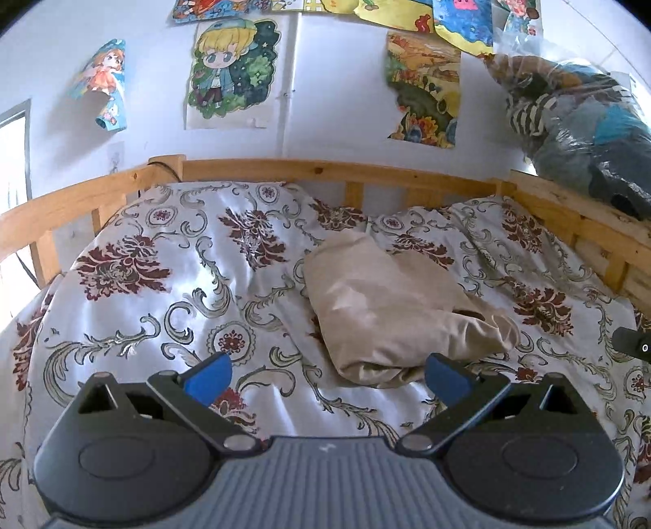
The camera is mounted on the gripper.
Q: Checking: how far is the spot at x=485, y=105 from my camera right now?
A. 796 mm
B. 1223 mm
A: A.
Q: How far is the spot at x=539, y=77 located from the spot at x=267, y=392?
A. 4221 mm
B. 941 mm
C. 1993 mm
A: B.
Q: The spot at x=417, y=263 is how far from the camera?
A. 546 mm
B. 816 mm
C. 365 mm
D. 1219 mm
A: A.
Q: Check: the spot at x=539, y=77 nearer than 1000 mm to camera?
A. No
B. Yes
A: B.
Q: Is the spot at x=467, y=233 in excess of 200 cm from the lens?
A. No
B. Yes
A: A.
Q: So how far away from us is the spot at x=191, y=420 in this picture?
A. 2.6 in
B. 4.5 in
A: A.
